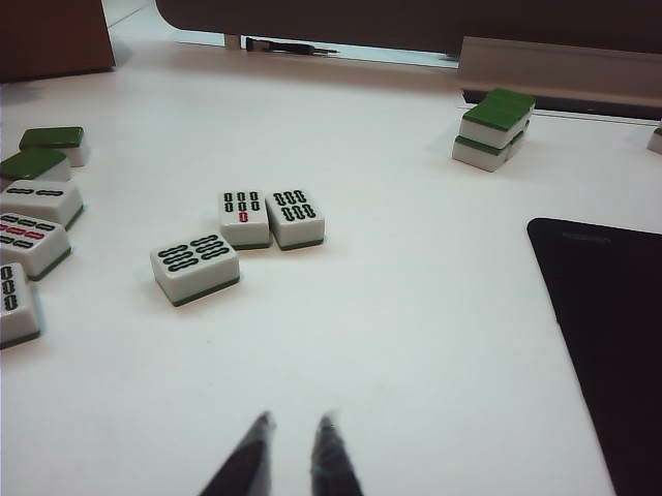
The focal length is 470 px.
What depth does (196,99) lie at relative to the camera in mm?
530

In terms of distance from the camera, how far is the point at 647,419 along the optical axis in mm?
236

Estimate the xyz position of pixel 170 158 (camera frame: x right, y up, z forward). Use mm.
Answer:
(-151, 81, 418)

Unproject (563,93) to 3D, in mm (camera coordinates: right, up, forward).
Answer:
(301, 210, 637)

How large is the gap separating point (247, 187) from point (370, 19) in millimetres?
383

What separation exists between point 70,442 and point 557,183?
1.370ft

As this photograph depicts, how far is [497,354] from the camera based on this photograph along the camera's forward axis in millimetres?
265

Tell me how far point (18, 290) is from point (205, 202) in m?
0.15

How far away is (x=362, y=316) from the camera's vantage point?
0.28 metres

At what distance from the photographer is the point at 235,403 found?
0.750 ft

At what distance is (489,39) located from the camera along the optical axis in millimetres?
623

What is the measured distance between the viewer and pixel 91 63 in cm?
56.5

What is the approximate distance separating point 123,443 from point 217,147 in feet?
0.98

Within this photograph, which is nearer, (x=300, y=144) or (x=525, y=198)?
(x=525, y=198)

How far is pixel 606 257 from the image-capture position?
0.34 metres

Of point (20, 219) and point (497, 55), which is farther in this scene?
point (497, 55)

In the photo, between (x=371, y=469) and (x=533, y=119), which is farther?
(x=533, y=119)
